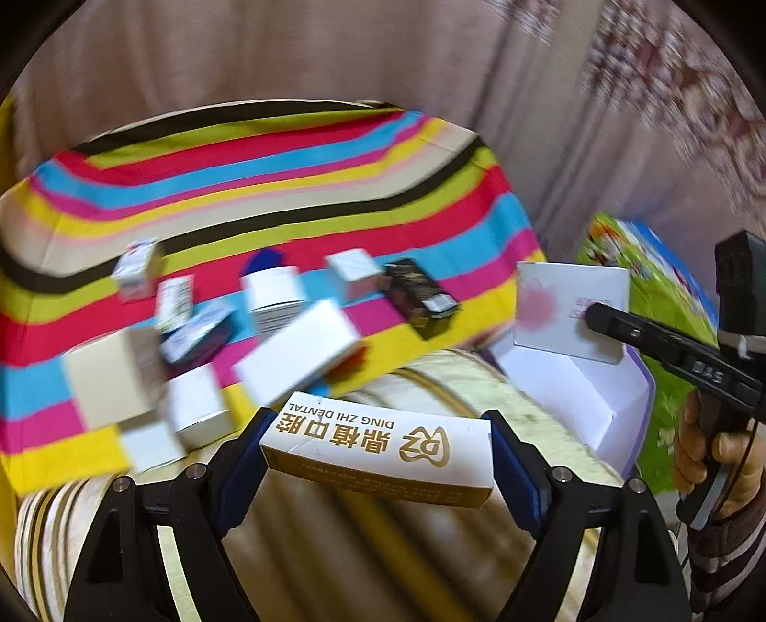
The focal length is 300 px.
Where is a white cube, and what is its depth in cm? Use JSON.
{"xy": [354, 271], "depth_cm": 29.1}
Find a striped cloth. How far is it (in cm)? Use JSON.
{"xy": [312, 180], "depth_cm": 49.6}
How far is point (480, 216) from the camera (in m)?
0.427
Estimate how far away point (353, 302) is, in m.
0.310
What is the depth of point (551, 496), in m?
0.062
